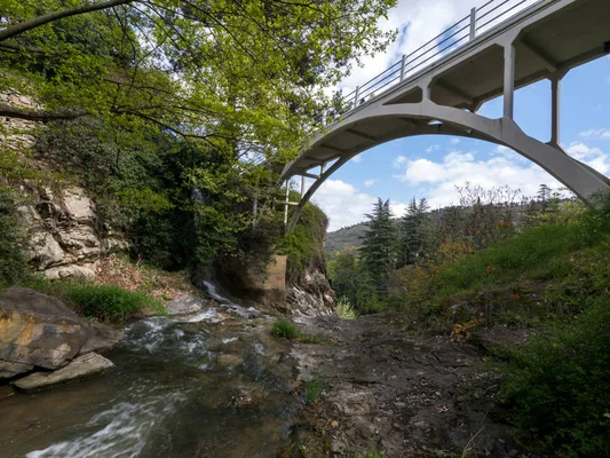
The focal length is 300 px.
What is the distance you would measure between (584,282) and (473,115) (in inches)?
199

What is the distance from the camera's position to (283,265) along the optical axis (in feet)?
44.8

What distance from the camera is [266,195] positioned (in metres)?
11.9

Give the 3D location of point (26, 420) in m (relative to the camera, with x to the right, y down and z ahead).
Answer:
(-2.57, 1.78, 2.87)

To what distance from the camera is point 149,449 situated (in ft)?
8.68

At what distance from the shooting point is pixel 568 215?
8.28 meters

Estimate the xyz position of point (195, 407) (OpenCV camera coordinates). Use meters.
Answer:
(-1.19, 1.94, 3.31)

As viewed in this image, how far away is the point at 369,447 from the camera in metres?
2.47

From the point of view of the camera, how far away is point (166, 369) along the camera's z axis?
436cm

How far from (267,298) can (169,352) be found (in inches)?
309

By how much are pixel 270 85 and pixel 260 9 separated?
0.87m

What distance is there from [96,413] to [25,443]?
58cm

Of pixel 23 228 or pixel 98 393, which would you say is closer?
pixel 98 393

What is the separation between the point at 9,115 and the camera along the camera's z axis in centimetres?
315

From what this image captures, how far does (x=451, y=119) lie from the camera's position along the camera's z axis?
305 inches

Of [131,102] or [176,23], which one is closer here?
[176,23]

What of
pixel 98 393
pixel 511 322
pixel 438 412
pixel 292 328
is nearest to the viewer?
pixel 438 412

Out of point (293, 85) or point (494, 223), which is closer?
point (293, 85)

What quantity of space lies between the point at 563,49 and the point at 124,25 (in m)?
9.09

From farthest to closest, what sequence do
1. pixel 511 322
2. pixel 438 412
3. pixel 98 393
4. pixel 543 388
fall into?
1. pixel 511 322
2. pixel 98 393
3. pixel 438 412
4. pixel 543 388

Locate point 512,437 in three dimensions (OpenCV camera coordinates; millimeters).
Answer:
(1523, 1535, 2170)

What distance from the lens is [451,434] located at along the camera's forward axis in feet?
7.94

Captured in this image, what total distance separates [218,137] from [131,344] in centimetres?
376
